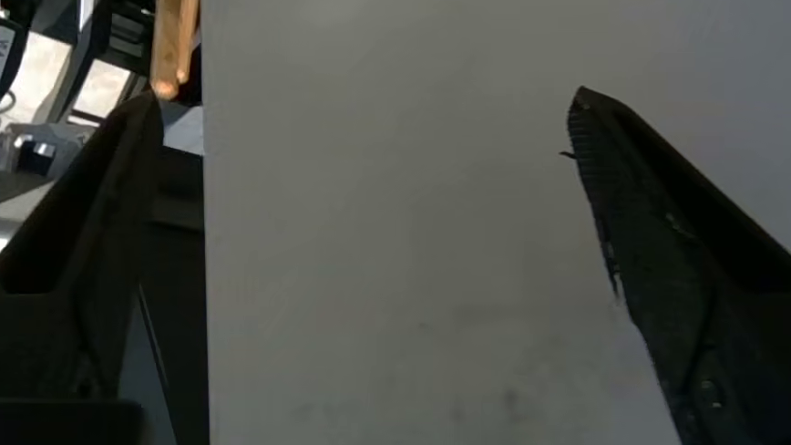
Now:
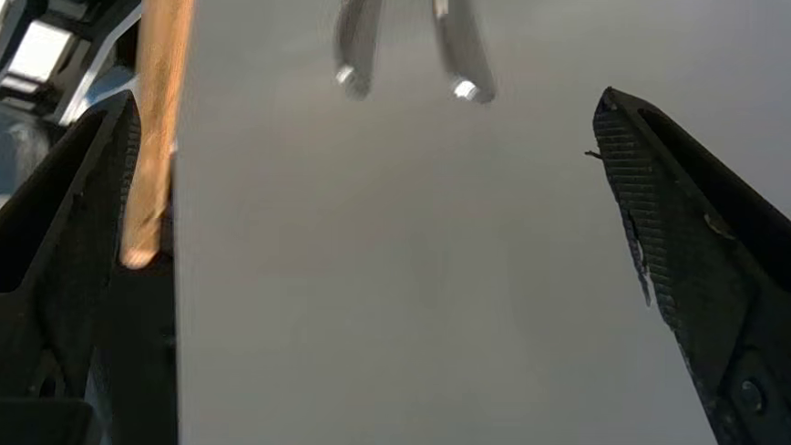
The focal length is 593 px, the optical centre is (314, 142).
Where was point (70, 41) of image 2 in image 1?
[130, 78]
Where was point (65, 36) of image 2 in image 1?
[125, 74]
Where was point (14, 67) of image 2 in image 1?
[80, 105]
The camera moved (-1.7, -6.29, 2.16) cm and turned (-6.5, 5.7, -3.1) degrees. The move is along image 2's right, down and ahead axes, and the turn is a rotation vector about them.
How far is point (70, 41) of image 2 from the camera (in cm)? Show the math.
Match in image 1: (130, 78)
Lens distortion: small
Corrected for the turn = (130, 78) rotated by (6.5, -5.7, 3.1) degrees = (64, -7)
Parallax in y = -7 - 41 = -48 px
Pixels from centre = -7 - 142 = -149 px
Depth = (focal length * move down - pixels from centre * move ahead) / parallax = (593 * (-6.29) - (-149) * 2.16) / (-48) = (-3729.97 - (-321.84)) / (-48) = -3408.13 / (-48) = 71.0 cm
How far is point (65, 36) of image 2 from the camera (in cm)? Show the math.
Match in image 1: (125, 74)
Lens distortion: small
Corrected for the turn = (125, 74) rotated by (6.5, -5.7, 3.1) degrees = (59, -12)
Parallax in y = -12 - 36 = -48 px
Pixels from centre = -12 - 142 = -154 px
Depth = (focal length * move down - pixels from centre * move ahead) / parallax = (593 * (-6.29) - (-154) * 2.16) / (-48) = (-3729.97 - (-332.64)) / (-48) = -3397.33 / (-48) = 70.8 cm
